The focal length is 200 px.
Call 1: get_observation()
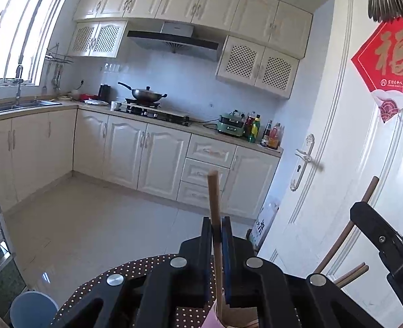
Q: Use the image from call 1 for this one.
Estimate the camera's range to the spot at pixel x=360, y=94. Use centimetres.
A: 47.9 centimetres.
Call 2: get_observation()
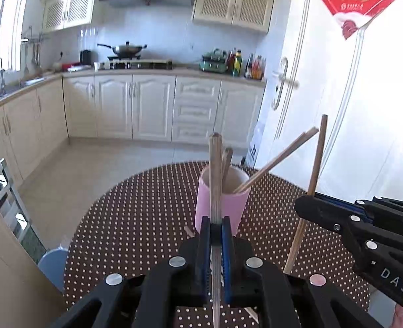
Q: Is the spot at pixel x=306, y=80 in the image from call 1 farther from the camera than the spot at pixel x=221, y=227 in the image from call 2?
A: Yes.
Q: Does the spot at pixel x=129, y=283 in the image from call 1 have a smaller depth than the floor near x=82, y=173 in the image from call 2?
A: Yes.
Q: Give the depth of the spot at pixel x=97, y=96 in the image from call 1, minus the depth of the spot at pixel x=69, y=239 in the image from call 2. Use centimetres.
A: 107.7 centimetres.
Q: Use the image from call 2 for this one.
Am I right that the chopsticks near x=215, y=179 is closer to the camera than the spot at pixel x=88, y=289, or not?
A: Yes.
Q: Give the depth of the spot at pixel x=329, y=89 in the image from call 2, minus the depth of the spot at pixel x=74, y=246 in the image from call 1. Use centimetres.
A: -52.5 centimetres.
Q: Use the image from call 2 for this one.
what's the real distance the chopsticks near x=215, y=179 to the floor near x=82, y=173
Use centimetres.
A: 167.8 centimetres.
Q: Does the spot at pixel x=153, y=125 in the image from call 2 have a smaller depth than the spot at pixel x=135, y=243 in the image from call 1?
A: No.
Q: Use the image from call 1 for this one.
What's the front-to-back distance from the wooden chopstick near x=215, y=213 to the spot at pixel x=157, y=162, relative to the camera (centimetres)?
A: 167.5 centimetres.
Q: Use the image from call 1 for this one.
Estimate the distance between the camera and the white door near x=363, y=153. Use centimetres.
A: 44.9 centimetres.
